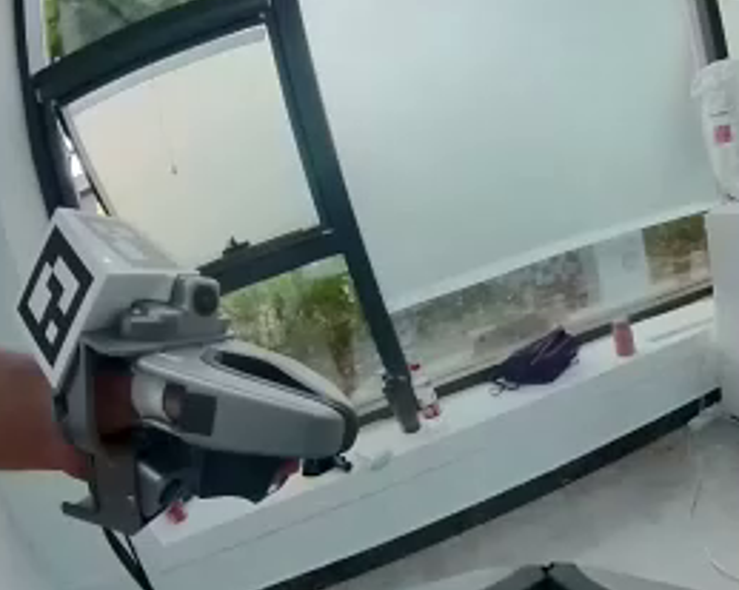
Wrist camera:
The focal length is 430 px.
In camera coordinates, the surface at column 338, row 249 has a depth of 1.48 meters.
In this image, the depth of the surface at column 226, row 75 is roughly 1.48 meters.
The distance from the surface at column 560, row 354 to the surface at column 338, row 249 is 0.84 meters.
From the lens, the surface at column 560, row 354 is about 1.42 meters away.
